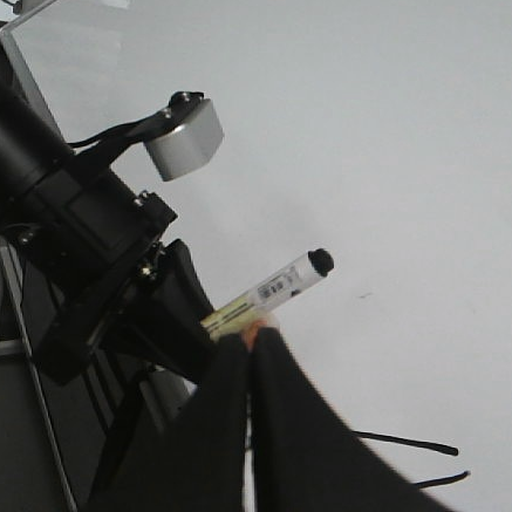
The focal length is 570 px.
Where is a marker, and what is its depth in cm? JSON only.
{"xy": [307, 271], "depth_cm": 29.8}
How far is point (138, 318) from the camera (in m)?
0.290
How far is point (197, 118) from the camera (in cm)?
26.0
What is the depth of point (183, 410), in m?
0.083
